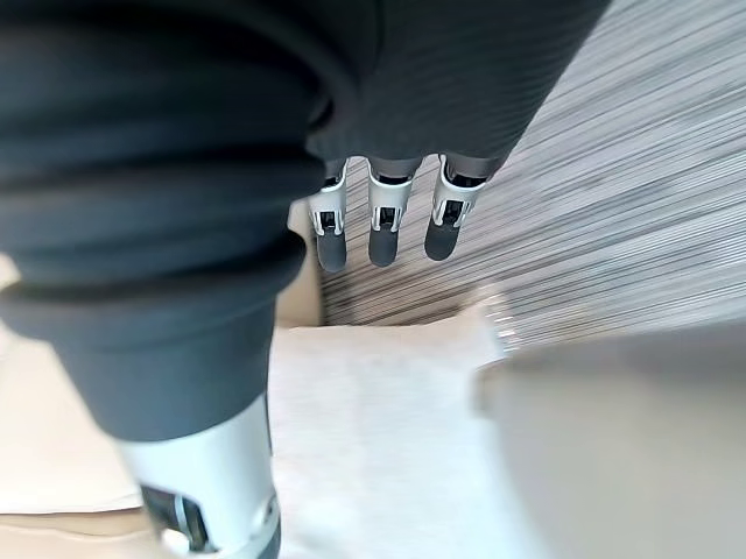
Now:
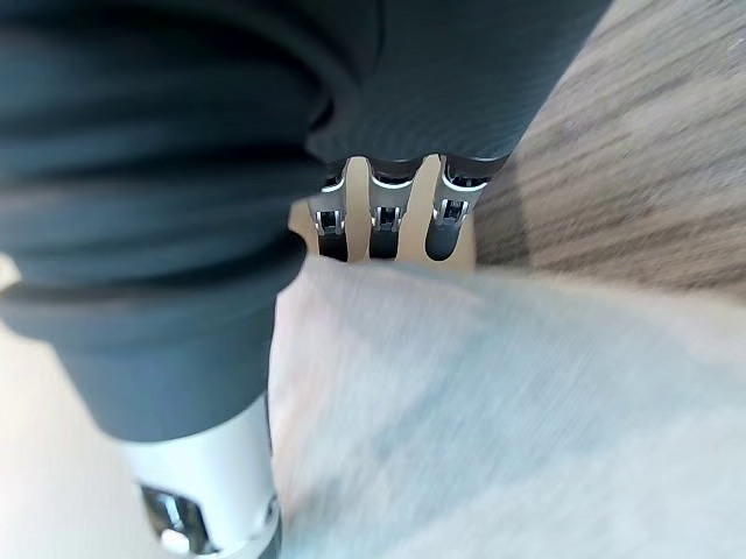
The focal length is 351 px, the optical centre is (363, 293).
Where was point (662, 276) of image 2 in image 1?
[419, 295]
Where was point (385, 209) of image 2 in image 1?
on the gripper
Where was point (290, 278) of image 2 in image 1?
on the gripper
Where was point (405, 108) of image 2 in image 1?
on the gripper
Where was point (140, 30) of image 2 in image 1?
on the gripper
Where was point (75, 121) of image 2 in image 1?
on the gripper
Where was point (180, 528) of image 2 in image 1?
on the gripper
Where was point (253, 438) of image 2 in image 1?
on the gripper
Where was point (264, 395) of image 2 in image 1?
on the gripper
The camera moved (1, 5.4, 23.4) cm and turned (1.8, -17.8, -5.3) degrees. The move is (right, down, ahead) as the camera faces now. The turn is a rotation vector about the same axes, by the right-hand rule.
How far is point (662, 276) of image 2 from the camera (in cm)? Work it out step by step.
Match in image 1: (419, 295)
Lens distortion: small
Corrected for the turn = (419, 295) rotated by (-1.8, 17.8, 5.3) degrees = (540, 318)
Shift in x = 540 − 662 = -122 px
Pixels from centre = 540 − 363 = 177 px
Depth = (focal length × move right − pixels from centre × move ahead) / shift = (351 × 1 − 177 × 23.4) / (-122) = (351 − 4141.8) / (-122) = -3790.8 / (-122) = 31.1 cm
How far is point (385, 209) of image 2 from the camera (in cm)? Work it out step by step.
Match in image 1: it moves with the camera, so can't triangulate
Depth by eye ≈ 14.9 cm
